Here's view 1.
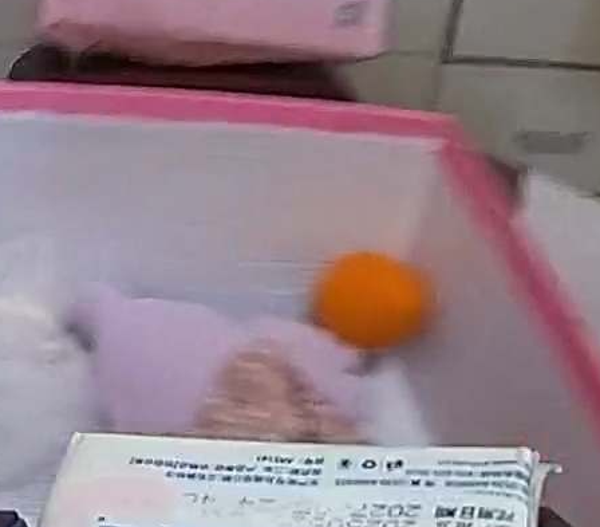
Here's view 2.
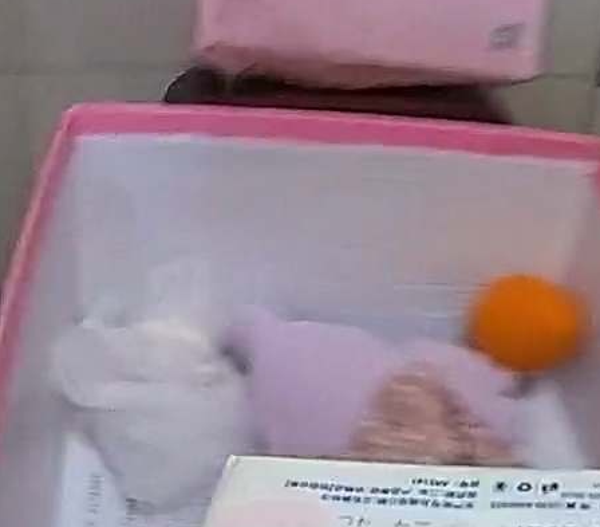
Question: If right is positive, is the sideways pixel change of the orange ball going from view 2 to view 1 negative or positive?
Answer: negative

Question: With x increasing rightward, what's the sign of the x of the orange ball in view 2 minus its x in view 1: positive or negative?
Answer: positive

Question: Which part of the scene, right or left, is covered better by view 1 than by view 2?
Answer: right

